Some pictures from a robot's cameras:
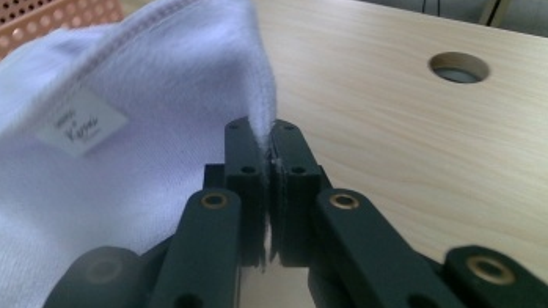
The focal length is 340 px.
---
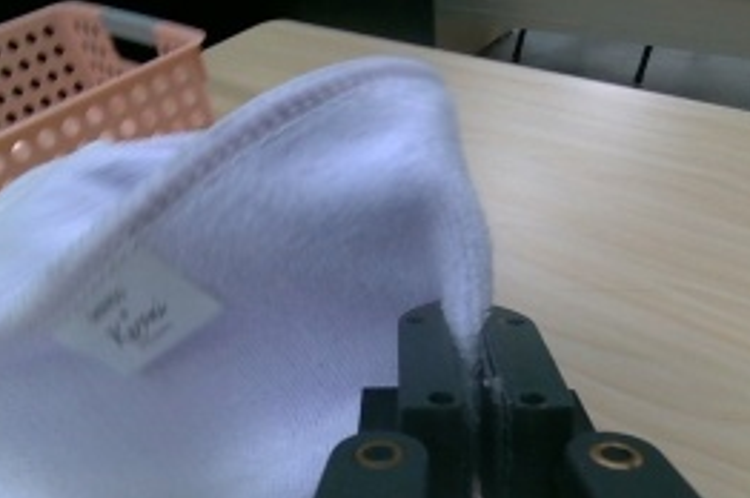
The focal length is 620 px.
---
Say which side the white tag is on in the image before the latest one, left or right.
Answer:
left
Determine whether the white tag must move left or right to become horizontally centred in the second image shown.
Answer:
right
